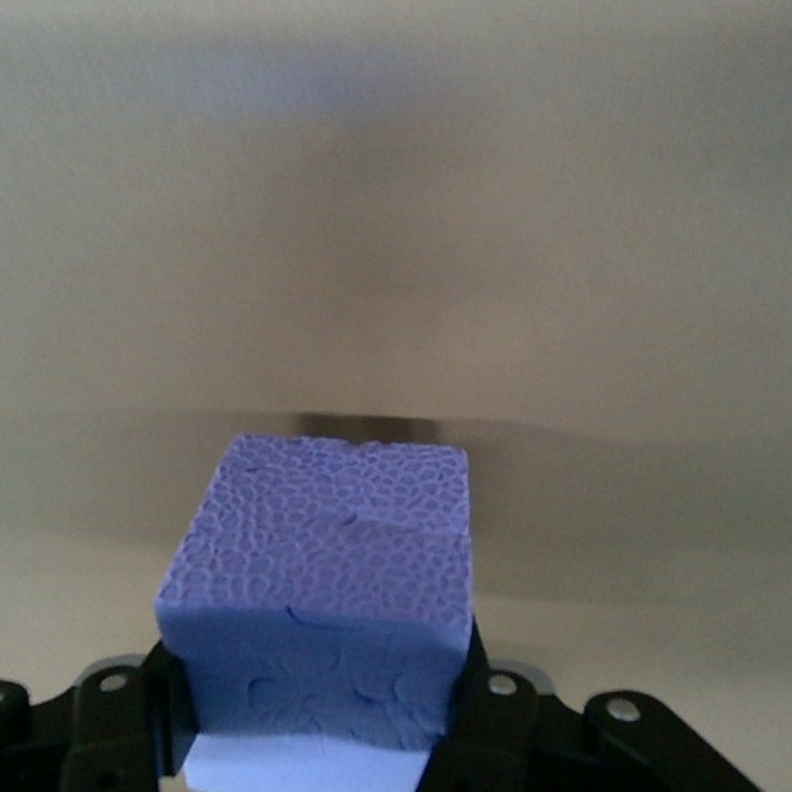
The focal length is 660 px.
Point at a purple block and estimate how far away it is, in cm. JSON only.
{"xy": [315, 599], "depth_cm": 11.7}
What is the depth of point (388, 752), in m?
0.13
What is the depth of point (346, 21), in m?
0.12
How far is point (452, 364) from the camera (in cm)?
16.4
